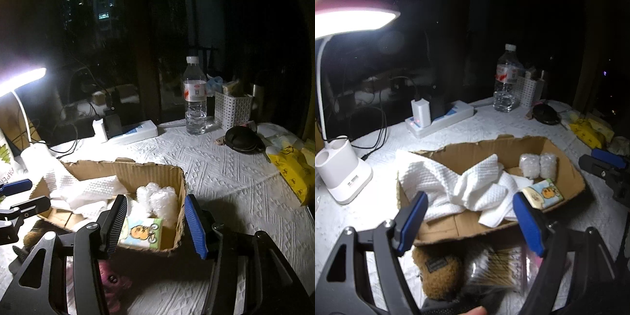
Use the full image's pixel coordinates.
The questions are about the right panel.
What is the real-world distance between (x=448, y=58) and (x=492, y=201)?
16.96 inches

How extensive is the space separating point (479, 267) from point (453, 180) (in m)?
0.115

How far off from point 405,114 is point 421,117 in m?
0.073

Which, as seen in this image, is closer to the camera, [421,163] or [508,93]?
[421,163]

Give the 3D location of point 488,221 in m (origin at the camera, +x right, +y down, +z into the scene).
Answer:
(0.022, 0.088, 0.190)

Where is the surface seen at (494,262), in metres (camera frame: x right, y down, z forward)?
(0.025, 0.117, 0.135)

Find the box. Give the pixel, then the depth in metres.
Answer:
(562, 157), 0.232 metres

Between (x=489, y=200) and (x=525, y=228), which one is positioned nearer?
(x=525, y=228)

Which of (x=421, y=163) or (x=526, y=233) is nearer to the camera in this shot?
(x=526, y=233)

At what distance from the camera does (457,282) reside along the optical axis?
0.382ft

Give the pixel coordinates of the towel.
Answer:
[446, 179]

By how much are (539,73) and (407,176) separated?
603 mm

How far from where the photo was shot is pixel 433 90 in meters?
0.318

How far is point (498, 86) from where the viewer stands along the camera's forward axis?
41.6cm

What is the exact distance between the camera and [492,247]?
15.3 centimetres

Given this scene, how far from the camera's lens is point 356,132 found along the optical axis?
282mm

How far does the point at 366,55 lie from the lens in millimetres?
190

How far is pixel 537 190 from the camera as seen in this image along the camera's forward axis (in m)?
0.215

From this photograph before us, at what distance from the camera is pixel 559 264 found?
1.75 inches
